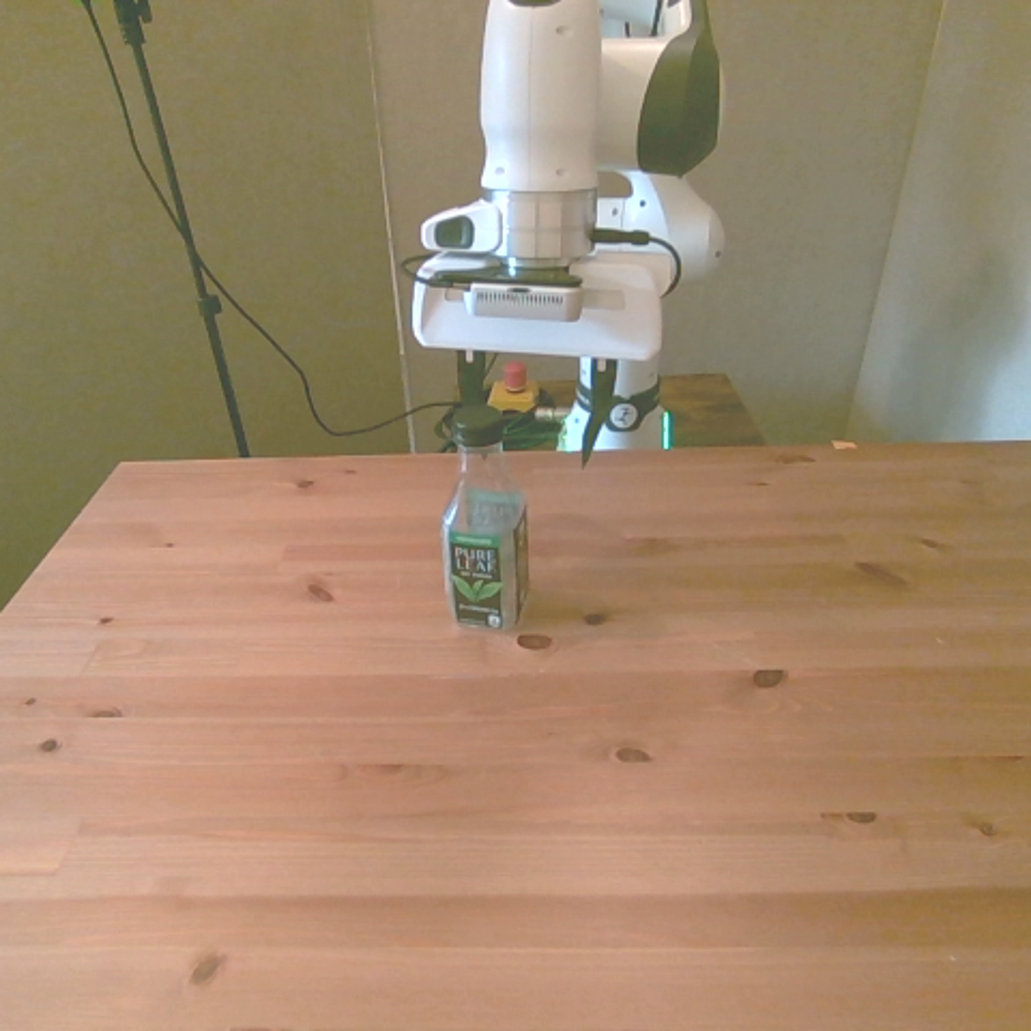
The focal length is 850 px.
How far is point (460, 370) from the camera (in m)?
0.705
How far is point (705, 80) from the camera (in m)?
0.622
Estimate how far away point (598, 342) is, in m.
0.658
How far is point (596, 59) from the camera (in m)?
0.576
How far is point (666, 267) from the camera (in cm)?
63.5
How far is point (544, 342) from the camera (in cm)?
66.9
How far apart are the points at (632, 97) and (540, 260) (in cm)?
13.9
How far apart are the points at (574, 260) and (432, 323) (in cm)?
12.5
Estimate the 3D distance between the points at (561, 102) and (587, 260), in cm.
11.2
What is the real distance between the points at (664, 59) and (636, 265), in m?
0.152
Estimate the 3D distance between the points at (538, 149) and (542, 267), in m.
0.083
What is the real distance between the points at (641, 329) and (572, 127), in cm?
15.2
